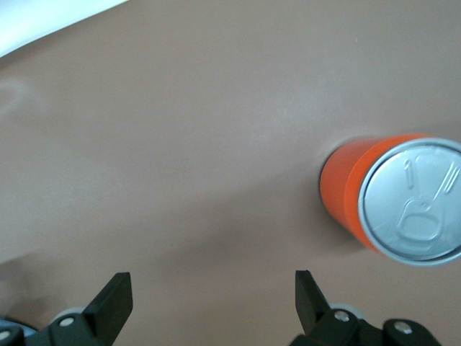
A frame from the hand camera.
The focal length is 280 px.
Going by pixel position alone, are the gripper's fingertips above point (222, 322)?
Yes.
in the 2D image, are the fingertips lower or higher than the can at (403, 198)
In the 2D image, the fingertips appear lower than the can at (403, 198).
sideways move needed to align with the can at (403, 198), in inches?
Probably 10 inches to the right.
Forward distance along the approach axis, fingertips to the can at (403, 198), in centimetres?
The can at (403, 198) is 20 centimetres ahead.
